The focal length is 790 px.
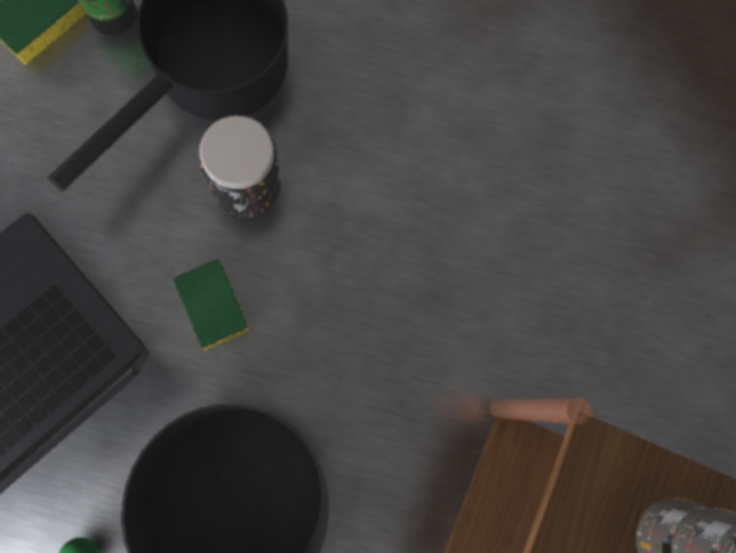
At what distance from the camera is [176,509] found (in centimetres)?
87.2

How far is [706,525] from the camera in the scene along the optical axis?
0.540 metres

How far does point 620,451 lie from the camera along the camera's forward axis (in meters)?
0.642

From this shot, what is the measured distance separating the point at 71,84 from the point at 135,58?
0.274 feet

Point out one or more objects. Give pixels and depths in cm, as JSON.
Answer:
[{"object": "sponge", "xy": [33, 14], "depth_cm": 91.6}, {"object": "pot", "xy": [201, 47], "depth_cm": 95.7}]

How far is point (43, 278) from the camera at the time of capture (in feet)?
2.925

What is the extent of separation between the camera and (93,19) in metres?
0.921

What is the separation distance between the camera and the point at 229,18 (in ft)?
3.170

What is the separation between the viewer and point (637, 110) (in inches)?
38.99

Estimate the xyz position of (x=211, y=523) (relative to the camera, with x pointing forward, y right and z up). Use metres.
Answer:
(0.872, -0.172, -0.269)

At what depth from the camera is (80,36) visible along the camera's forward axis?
3.125ft

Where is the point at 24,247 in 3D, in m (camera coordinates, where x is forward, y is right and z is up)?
(0.895, -0.397, 0.034)
